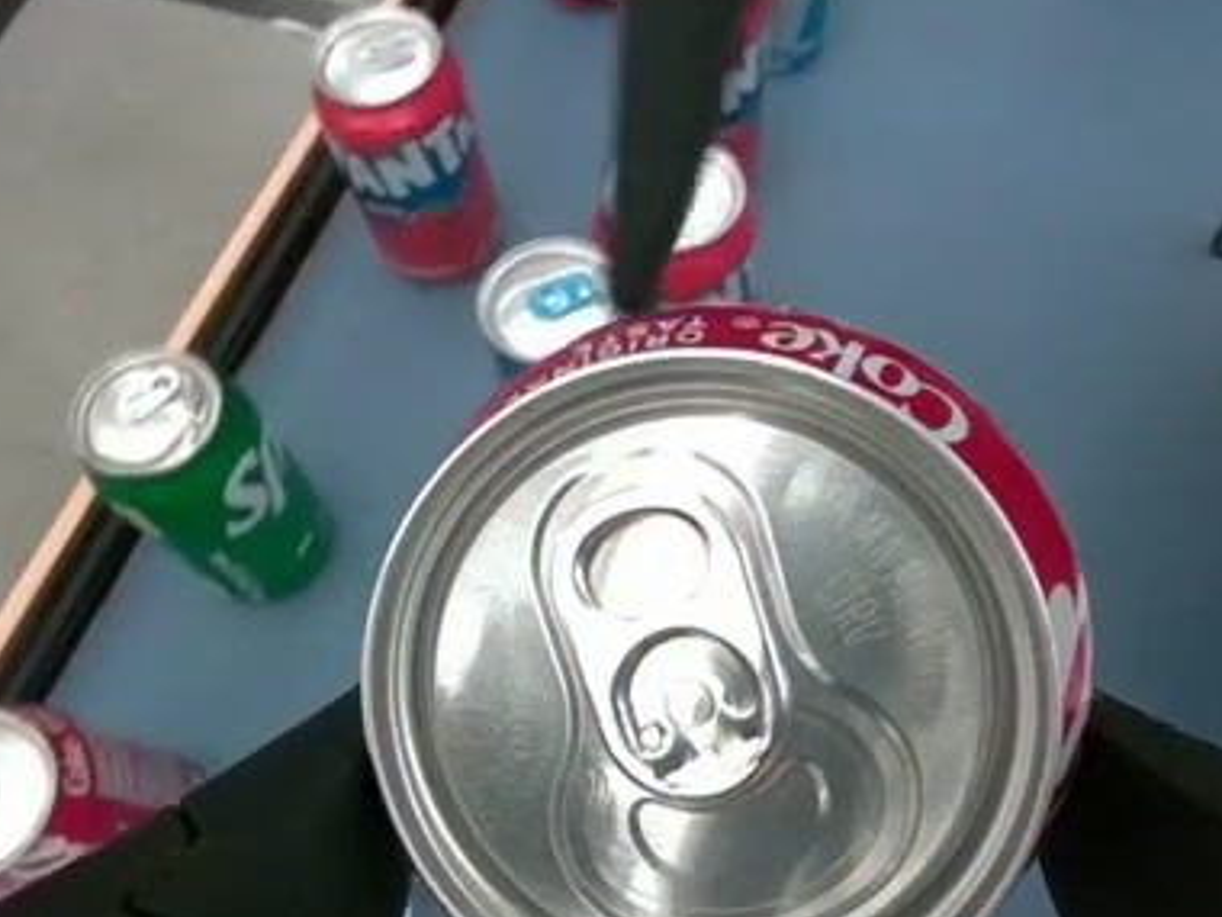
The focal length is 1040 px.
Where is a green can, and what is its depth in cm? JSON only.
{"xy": [191, 471], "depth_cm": 37.9}
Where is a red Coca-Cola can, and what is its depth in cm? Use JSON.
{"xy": [20, 789], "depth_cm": 34.0}
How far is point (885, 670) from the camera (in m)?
0.091
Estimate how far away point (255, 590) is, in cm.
46.2
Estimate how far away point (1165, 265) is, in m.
0.523
